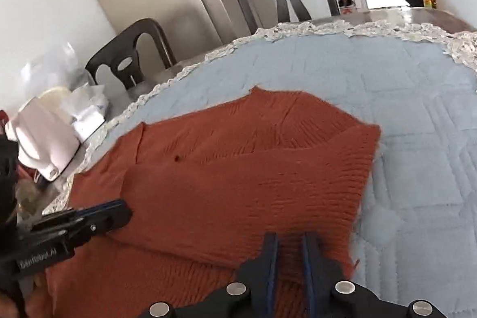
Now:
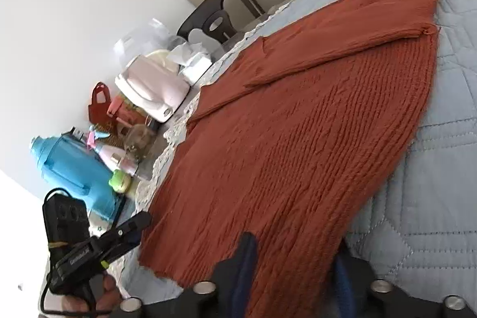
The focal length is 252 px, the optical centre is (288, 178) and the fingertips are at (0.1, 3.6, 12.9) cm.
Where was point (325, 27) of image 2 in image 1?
[199, 165]
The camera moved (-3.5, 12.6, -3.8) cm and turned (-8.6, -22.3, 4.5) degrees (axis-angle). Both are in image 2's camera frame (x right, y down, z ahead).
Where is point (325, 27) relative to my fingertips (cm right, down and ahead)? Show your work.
In image 1: (199, 165)
Lens distortion: too large to triangulate
Depth ≈ 22.6 cm
Right of the camera ≈ 3.8 cm
Down from the camera ≈ -15.7 cm
Offset = (right, down, depth) − fingertips = (3.8, -15.7, 22.6) − (0.1, 3.6, 12.9) = (3.7, -19.3, 9.7) cm
Between the fingers? no
